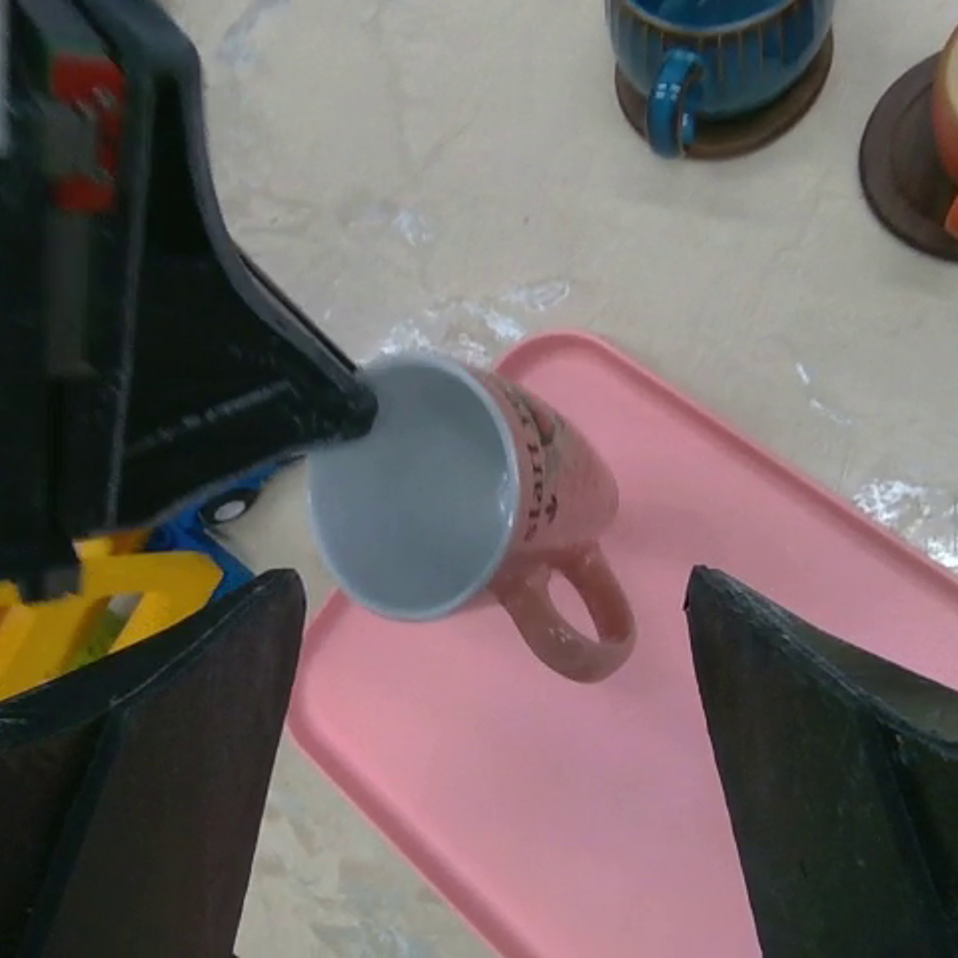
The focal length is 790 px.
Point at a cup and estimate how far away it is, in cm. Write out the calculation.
Position in the image: (472, 493)
Edges: (450, 613), (524, 389)
Size in pixels = sqrt((524 - 450)^2 + (613 - 389)^2) = 236 px
Actual size: about 6.1 cm
Distance from the camera = focal length * actual size / size in pixels = 790 * 6.1 / 236 = 20.4 cm
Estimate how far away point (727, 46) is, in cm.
27.6
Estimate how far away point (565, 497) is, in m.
0.21
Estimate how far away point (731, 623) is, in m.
0.12
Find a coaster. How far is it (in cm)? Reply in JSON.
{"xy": [911, 190], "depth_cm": 30.1}
